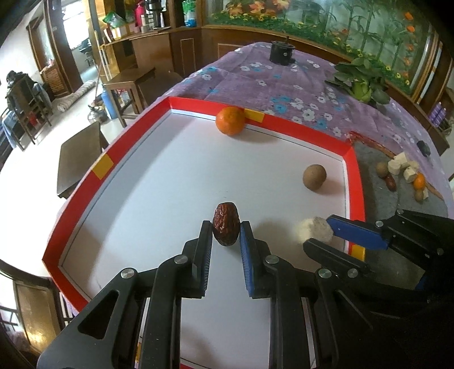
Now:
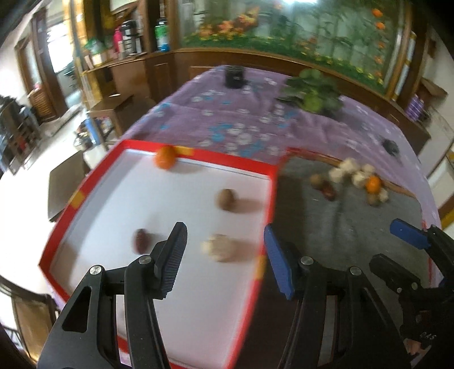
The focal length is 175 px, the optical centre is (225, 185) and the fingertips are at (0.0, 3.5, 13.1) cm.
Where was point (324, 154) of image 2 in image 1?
[380, 144]
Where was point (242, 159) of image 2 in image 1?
[320, 133]
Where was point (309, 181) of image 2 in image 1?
[375, 168]
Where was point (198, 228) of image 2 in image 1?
[282, 207]
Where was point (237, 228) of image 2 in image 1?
[326, 211]
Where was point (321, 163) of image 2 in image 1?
[380, 152]
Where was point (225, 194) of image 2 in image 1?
[318, 169]
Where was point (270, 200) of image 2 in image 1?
[354, 183]
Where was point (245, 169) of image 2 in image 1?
[320, 146]
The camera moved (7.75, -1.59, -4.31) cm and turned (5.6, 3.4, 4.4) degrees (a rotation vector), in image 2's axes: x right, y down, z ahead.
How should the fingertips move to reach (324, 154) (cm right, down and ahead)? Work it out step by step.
Same point in image 1: (380, 144)
Lens distortion: too large to triangulate
Depth: about 27.8 cm
Right of the camera: about 18.1 cm
Down from the camera: about -5.6 cm
From the fingertips = (right, down, depth) - fingertips = (18.1, -5.6, 27.8) - (0.0, 3.5, 13.1) = (18.1, -9.1, 14.7) cm
If I closed now, would that point be between the fingertips? no
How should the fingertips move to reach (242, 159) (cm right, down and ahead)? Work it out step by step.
Same point in image 1: (320, 133)
Lens distortion: too large to triangulate
Depth: about 23.6 cm
Right of the camera = (x - centre x) * depth / focal length = (242 - 225) * 23.6 / 175 = 2.3 cm
Down from the camera = (y - centre y) * depth / focal length = (159 - 185) * 23.6 / 175 = -3.5 cm
From the fingertips = (right, down, depth) - fingertips = (2.3, -3.5, 23.6) - (0.0, 3.5, 13.1) = (2.3, -7.0, 10.5) cm
If I closed now, would that point be between the fingertips? no
